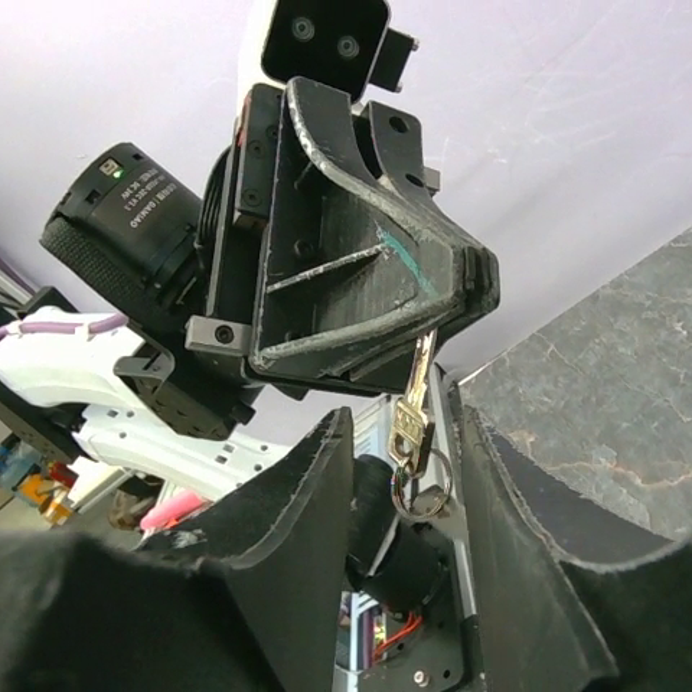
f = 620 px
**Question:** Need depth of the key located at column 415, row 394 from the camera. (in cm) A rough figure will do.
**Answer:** 15

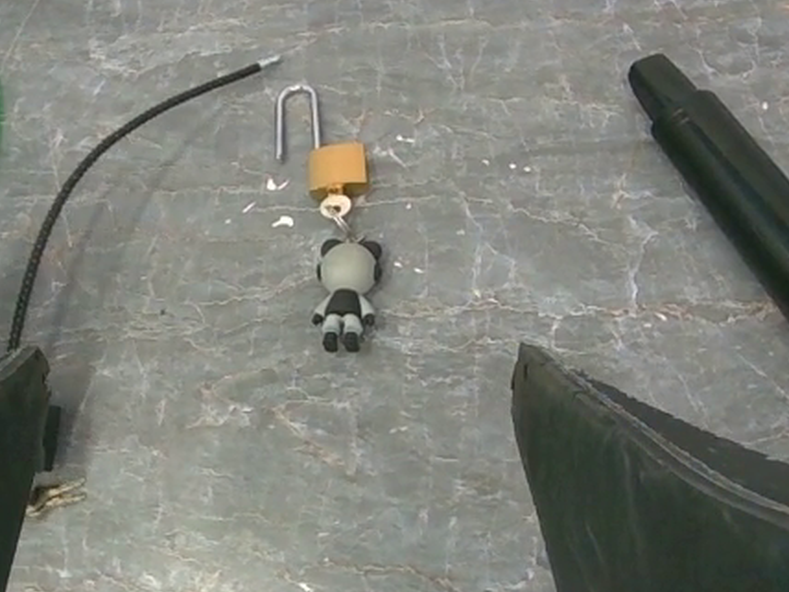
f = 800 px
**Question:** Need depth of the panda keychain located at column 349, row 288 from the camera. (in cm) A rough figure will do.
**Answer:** 37

